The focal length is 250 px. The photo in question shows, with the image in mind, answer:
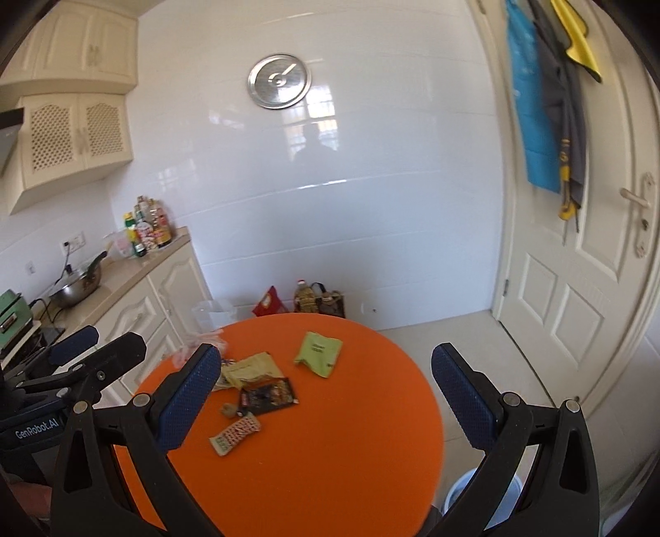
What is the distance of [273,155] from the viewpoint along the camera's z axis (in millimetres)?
1112

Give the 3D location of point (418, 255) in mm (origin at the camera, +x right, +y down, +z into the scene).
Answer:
(509, -90, 1307)

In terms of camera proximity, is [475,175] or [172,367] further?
[475,175]

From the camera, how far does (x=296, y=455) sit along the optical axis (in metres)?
0.28

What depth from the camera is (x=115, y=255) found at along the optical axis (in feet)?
3.78

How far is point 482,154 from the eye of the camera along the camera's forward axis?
1035 millimetres

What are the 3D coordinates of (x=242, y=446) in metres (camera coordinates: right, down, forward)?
(-0.120, 0.257, 0.298)

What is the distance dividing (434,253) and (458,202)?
0.31m

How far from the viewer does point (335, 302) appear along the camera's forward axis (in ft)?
4.39

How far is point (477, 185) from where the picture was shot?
111.5 cm

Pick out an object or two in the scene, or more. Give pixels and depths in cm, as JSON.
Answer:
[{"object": "patterned packet", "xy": [234, 433], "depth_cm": 31.2}, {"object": "dark packet", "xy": [268, 397], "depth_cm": 37.4}, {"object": "green packet", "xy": [319, 353], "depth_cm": 43.2}]

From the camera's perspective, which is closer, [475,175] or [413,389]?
[413,389]

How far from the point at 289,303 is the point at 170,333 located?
69.3 centimetres

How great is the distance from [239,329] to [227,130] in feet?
3.30

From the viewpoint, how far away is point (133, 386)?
719 millimetres

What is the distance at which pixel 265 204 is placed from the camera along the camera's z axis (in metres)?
1.22

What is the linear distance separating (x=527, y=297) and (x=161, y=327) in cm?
181.4

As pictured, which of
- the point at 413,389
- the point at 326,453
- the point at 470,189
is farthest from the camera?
the point at 470,189
